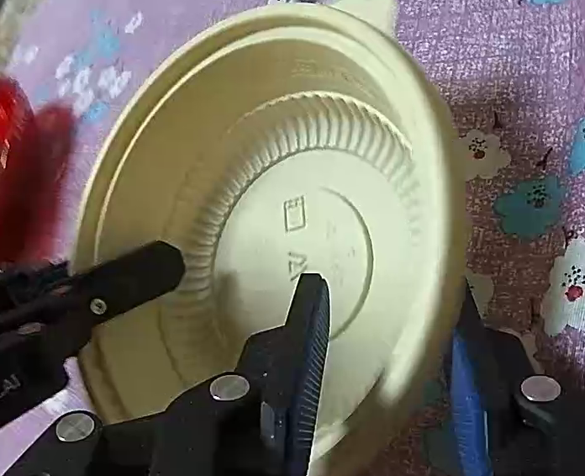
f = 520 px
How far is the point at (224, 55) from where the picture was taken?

0.162 metres

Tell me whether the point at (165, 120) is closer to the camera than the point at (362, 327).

no

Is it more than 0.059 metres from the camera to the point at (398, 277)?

yes

